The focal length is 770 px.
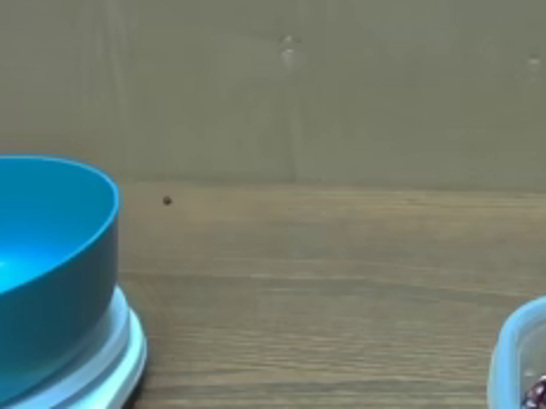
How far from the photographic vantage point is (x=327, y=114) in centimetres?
62.3

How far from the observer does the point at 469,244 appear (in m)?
0.53

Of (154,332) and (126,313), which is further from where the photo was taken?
(154,332)

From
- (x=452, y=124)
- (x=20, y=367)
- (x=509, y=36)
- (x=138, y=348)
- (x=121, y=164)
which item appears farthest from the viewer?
(x=121, y=164)

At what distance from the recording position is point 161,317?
48.6cm

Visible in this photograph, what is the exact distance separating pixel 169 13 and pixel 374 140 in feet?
0.62

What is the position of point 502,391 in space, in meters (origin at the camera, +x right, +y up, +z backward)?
(0.084, -0.069, -0.273)

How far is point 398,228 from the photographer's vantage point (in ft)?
1.85

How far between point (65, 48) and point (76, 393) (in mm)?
367

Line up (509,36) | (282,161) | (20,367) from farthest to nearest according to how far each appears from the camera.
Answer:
(282,161)
(509,36)
(20,367)

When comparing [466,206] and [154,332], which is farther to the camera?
[466,206]

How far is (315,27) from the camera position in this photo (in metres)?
0.60

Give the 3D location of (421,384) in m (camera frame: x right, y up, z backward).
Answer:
(0.079, -0.095, -0.398)

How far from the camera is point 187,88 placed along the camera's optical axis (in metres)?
0.65

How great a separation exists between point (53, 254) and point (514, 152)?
0.34 m

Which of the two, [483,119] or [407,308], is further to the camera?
[483,119]

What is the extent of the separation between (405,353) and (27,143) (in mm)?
425

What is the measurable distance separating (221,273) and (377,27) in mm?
219

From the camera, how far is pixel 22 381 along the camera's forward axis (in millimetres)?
353

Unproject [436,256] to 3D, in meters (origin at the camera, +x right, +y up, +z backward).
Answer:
(0.113, -0.036, -0.521)

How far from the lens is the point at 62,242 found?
44.3 cm

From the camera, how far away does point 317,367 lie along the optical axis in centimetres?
42.2

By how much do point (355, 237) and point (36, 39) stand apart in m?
0.31
